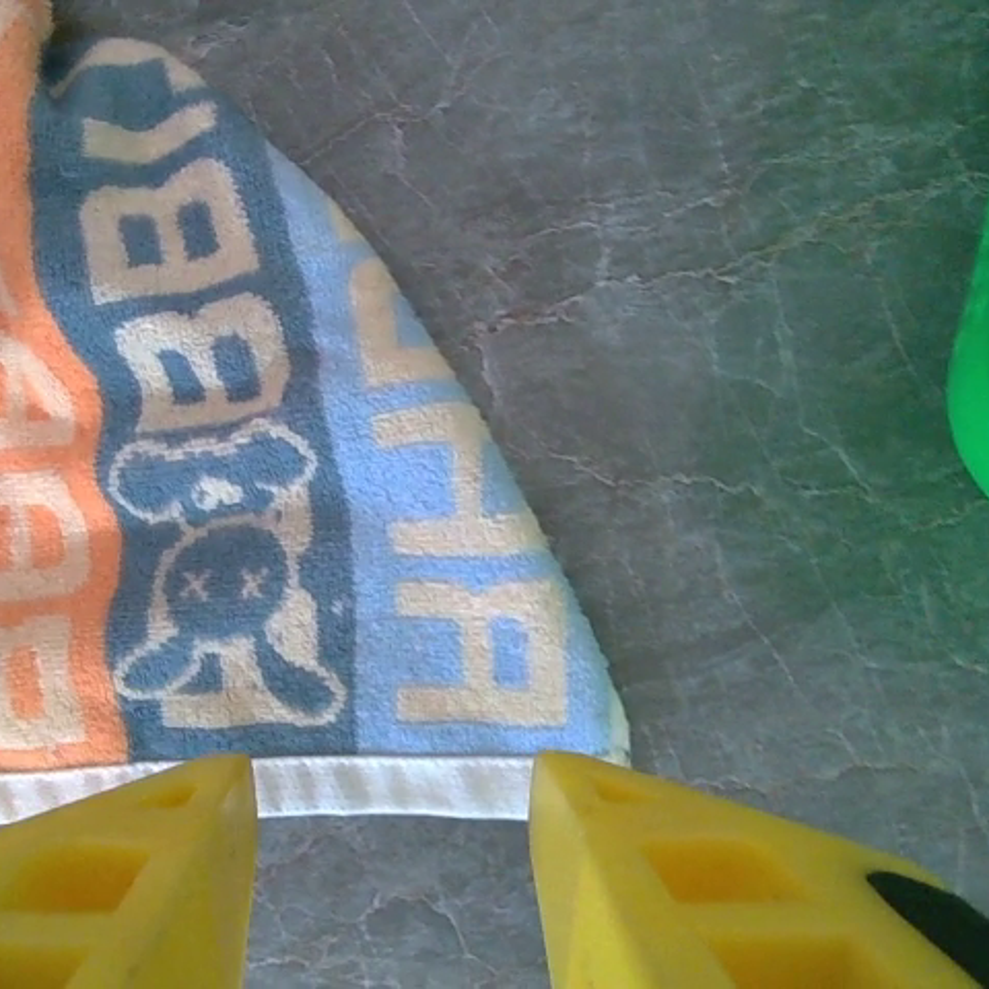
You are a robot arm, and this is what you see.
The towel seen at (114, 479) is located 0.139 m from the end effector's fingertips.
